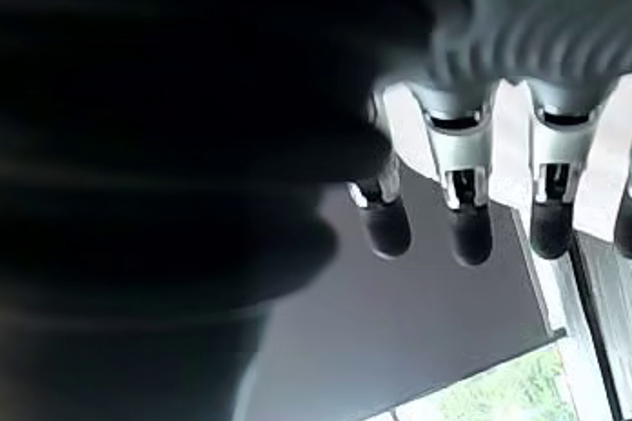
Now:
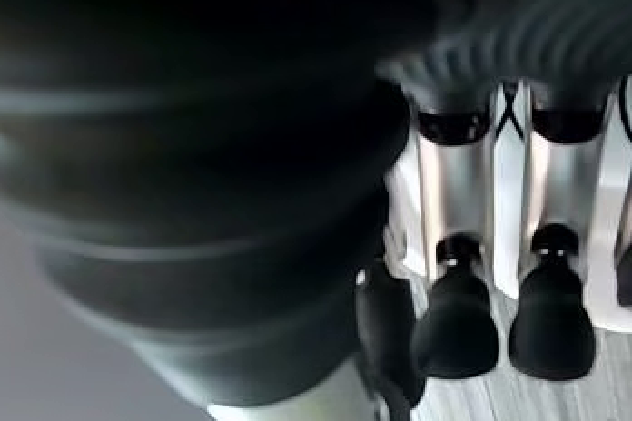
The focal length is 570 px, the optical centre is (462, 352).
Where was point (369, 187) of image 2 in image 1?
on the gripper
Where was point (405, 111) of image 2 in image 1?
on the gripper
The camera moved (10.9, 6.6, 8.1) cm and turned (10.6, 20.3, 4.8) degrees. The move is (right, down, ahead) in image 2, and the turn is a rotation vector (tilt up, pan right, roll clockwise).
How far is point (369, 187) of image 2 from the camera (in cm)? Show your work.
Match in image 1: it moves with the camera, so can't triangulate
Estimated depth ≈ 7.9 cm
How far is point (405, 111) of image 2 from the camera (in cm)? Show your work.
Match in image 1: it moves with the camera, so can't triangulate
Estimated depth ≈ 7.8 cm
